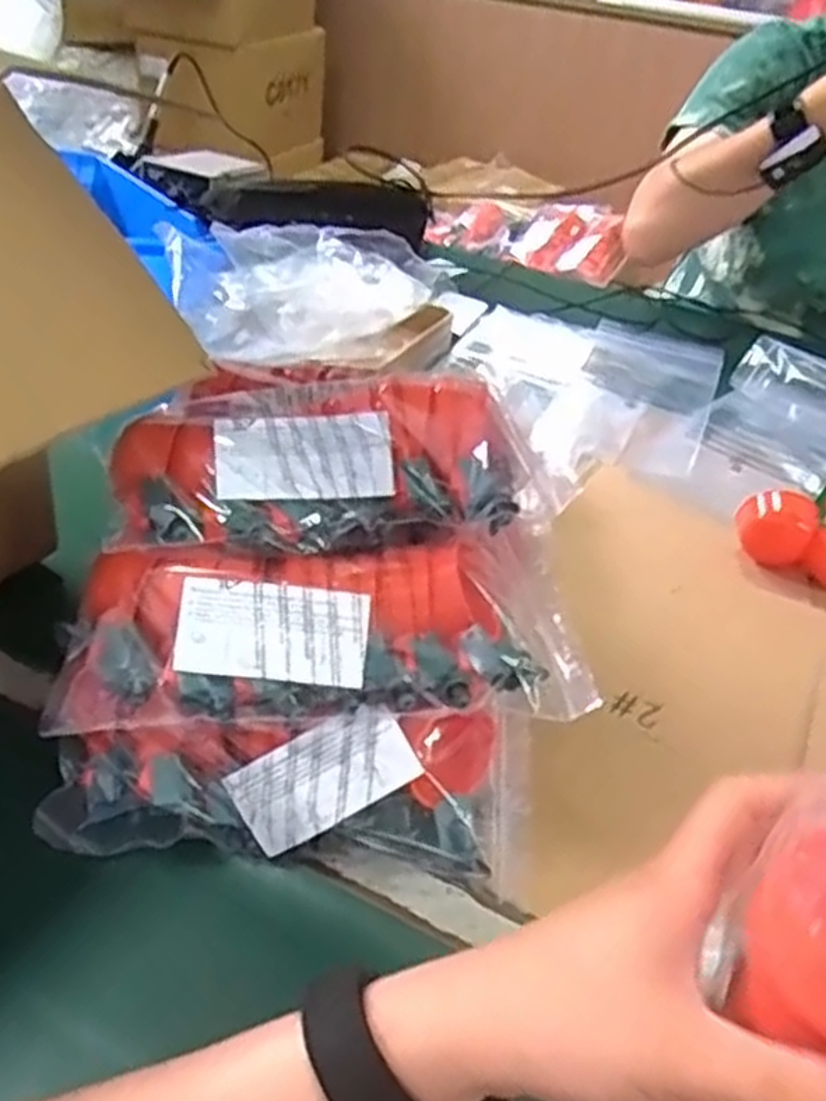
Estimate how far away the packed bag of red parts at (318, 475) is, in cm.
57.5
